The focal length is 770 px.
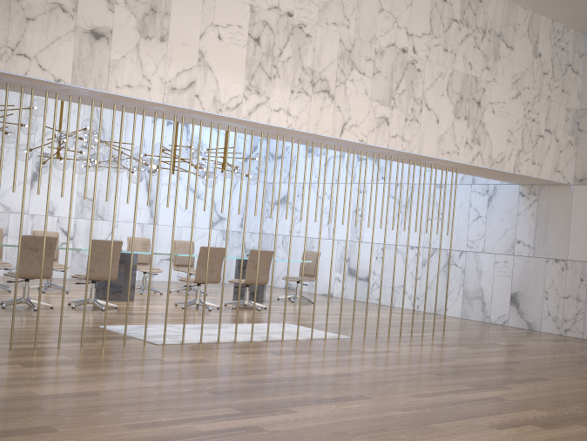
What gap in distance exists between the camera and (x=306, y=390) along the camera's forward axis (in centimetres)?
646

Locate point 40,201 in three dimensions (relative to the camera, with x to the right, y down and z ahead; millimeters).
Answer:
(-5043, -373, 15180)

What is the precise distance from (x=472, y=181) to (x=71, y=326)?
27.5 ft

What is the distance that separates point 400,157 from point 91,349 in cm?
535

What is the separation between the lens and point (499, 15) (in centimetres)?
1146

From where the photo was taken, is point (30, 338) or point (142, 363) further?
point (30, 338)

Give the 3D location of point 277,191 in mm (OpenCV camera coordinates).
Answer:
(-395, -705, 18702)

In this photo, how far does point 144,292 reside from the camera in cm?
1409

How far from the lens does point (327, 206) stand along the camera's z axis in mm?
17355

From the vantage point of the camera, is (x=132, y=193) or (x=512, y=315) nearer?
(x=512, y=315)

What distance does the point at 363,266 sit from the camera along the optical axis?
16405mm

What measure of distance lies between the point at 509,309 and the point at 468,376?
6.10 metres

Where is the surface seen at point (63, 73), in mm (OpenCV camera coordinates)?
(-2116, -1348, 7014)

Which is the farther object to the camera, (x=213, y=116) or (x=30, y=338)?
(x=213, y=116)

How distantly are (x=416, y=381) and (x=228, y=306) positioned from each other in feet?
19.5

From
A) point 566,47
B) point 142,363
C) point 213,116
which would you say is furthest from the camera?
point 566,47

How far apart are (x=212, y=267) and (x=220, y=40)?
474cm

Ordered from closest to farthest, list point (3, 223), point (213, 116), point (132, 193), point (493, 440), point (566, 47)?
point (493, 440) → point (213, 116) → point (566, 47) → point (3, 223) → point (132, 193)

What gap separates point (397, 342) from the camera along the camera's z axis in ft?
33.2

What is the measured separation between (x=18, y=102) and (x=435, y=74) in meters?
8.41

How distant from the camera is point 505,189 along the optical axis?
1400 centimetres

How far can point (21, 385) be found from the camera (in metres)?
5.67

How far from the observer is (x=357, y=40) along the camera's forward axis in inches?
375
